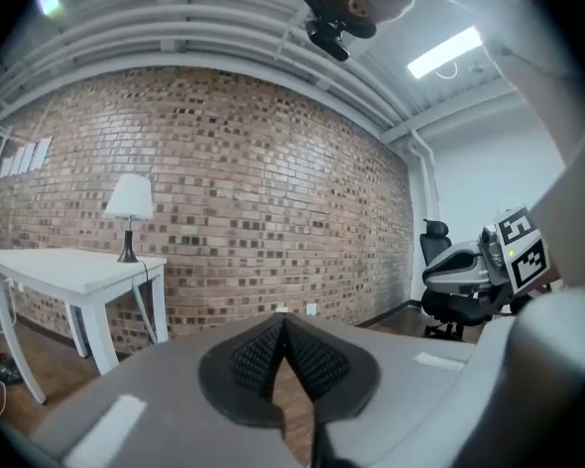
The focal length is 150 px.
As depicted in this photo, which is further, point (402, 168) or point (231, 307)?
point (402, 168)

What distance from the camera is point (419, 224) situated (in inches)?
77.62

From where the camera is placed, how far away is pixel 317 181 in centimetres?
117.4

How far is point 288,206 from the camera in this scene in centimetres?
103.9

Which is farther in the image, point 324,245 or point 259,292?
point 324,245

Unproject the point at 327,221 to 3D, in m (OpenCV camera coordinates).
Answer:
(0.287, -0.102, 1.200)

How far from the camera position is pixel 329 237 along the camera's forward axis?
1.202 meters

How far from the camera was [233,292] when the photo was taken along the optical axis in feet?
2.739

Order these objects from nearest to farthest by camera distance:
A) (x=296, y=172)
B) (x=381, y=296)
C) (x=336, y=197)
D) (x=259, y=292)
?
(x=259, y=292) → (x=296, y=172) → (x=336, y=197) → (x=381, y=296)

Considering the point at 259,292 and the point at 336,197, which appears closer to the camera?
the point at 259,292

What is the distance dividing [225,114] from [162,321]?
1.405 metres

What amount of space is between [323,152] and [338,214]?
0.575 meters

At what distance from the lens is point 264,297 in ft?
3.034

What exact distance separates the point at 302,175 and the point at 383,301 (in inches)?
66.33

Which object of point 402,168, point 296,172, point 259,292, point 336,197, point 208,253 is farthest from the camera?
point 402,168

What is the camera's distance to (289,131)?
1.075 meters

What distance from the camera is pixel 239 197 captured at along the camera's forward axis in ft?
2.896

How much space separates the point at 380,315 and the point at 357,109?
8.605ft

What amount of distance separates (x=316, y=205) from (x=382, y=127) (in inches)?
73.21

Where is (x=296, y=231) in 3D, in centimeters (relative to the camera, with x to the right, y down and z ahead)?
(3.2, -1.8, 106.4)

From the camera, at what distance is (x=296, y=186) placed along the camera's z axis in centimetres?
108.0

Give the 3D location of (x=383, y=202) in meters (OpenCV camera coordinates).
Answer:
(1.083, -0.373, 1.624)

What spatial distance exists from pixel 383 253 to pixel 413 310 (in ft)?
3.692
